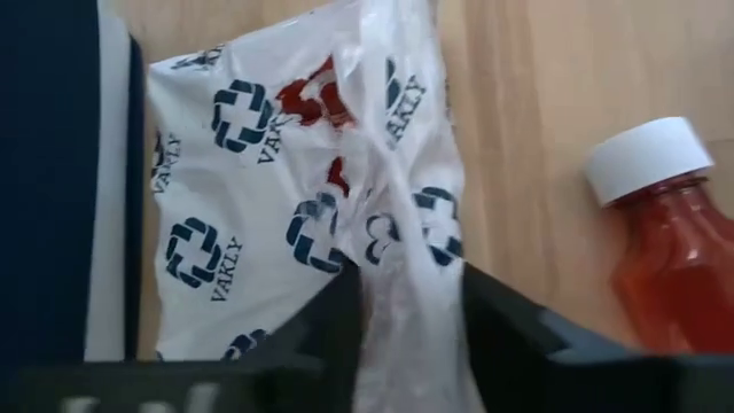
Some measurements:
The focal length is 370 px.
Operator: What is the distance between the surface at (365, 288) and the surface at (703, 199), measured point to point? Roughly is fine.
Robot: 4 in
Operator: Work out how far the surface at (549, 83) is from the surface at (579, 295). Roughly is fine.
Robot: 3 in
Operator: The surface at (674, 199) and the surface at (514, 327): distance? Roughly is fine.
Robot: 3 in
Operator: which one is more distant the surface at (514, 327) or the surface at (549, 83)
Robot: The surface at (549, 83)
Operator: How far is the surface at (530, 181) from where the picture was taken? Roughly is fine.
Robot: 5 in
